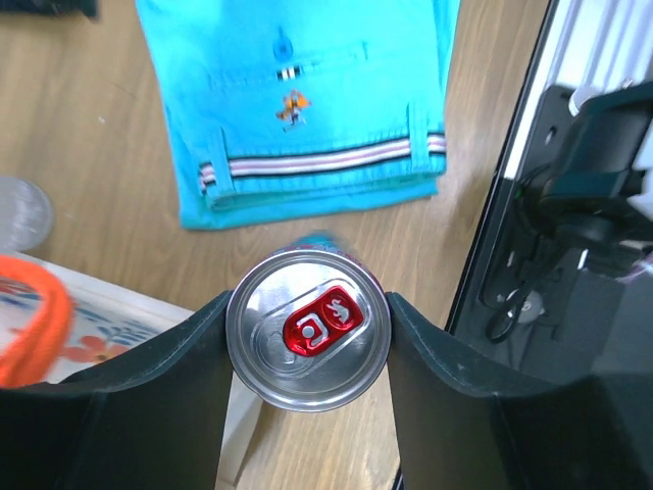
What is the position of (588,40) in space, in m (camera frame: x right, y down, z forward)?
(0.226, -0.182, 0.344)

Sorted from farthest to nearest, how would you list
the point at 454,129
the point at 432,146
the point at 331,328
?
the point at 454,129 > the point at 432,146 > the point at 331,328

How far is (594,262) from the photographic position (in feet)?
1.115

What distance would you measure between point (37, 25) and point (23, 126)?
0.303 ft

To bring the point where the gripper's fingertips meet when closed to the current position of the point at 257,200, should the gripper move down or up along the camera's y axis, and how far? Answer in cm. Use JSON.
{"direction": "up", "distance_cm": 5.9}

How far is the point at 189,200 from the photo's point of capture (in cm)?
33.5

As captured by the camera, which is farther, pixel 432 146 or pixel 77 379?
pixel 432 146

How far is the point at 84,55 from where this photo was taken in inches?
14.11

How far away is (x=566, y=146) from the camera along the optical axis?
0.239 metres

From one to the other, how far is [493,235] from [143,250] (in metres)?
0.309

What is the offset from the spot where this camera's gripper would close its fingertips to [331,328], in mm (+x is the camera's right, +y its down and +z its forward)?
(7, 4, -31)

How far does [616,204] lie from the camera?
0.204 metres

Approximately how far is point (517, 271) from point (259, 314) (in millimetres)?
285

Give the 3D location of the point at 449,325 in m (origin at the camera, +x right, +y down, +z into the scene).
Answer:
(0.105, 0.066, 0.348)

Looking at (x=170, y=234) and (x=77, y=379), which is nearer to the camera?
(x=77, y=379)

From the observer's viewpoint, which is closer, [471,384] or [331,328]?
[471,384]

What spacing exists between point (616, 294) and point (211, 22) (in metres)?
0.413

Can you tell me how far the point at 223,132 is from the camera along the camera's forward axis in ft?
1.043

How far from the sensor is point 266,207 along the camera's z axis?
1.113ft

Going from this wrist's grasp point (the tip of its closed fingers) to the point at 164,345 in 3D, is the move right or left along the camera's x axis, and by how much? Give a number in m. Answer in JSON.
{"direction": "left", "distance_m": 0.032}

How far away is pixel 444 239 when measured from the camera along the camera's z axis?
348mm

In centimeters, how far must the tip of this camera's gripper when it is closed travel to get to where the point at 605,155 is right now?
18.0

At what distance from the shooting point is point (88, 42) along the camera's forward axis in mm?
358

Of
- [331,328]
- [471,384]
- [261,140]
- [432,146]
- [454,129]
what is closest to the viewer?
[471,384]

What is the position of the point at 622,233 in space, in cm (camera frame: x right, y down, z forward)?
(16.7, -0.9, 22.5)

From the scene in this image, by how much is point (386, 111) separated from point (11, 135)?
0.337m

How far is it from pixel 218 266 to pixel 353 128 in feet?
0.545
